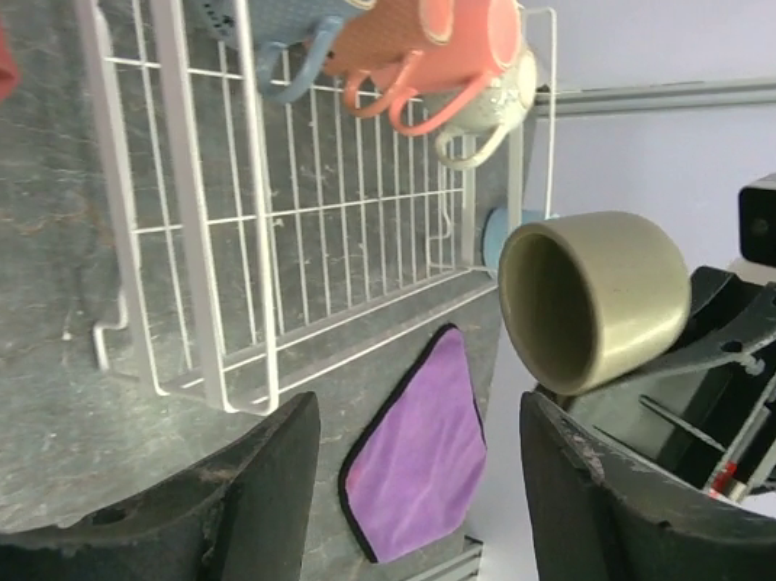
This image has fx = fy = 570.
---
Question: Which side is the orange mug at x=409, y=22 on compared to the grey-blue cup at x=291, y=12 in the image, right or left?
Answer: right

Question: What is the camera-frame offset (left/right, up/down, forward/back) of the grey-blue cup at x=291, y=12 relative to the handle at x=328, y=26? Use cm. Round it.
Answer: left 2, up 1 and back 0

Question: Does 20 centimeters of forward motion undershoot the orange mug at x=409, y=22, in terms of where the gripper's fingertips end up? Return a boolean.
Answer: true

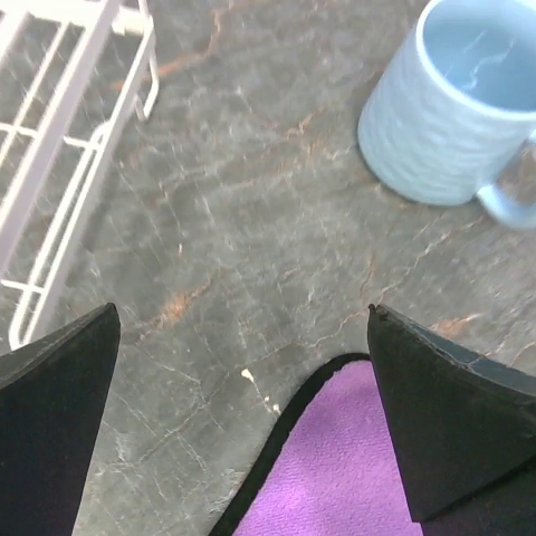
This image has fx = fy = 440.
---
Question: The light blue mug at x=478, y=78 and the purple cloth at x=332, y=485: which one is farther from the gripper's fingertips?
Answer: light blue mug

